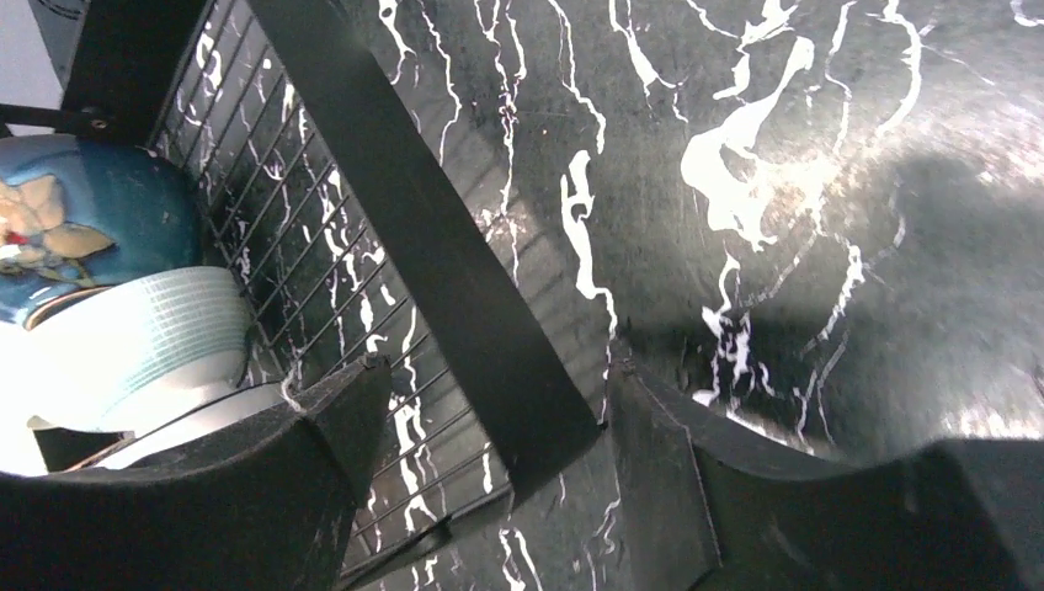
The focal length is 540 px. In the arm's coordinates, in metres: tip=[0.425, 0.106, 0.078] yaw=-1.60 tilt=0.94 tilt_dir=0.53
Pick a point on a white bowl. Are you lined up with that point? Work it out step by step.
White bowl: pixel (139, 353)
Where the gripper would land if it went straight down: (595, 332)
Offset right in the picture ≈ -0.189 m
Offset up in the picture ≈ -0.018 m
Picture right, in the arm's axes = (cos(yaw), sin(yaw)) = (cos(-1.60), sin(-1.60)) = (-0.029, -1.000)
Picture up, in the arm's axes = (-sin(yaw), cos(yaw)) = (1.000, -0.029)
Move = offset right × picture right + offset up × picture up = -0.189 × (-0.029, -1.000) + (-0.018) × (1.000, -0.029) = (-0.013, 0.190) m
Target = tip + move = (0.425, 0.106) + (-0.013, 0.190) = (0.412, 0.296) m
Length of the move = √((-0.013)² + 0.190²) = 0.190 m
Lined up (within 0.02 m)? 0.190 ≥ 0.02, so no
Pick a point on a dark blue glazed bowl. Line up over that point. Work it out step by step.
Dark blue glazed bowl: pixel (99, 218)
Where the gripper would land if it went straight down: (595, 332)
Offset right in the picture ≈ -0.220 m
Offset up in the picture ≈ 0.045 m
Picture right, in the arm's axes = (cos(yaw), sin(yaw)) = (cos(-1.60), sin(-1.60)) = (-0.029, -1.000)
Picture up, in the arm's axes = (-sin(yaw), cos(yaw)) = (1.000, -0.029)
Move = offset right × picture right + offset up × picture up = -0.220 × (-0.029, -1.000) + 0.045 × (1.000, -0.029) = (0.051, 0.219) m
Target = tip + move = (0.425, 0.106) + (0.051, 0.219) = (0.476, 0.325) m
Length of the move = √(0.051² + 0.219²) = 0.225 m
Lined up already (within 0.02 m)? 0.225 ≥ 0.02, so no
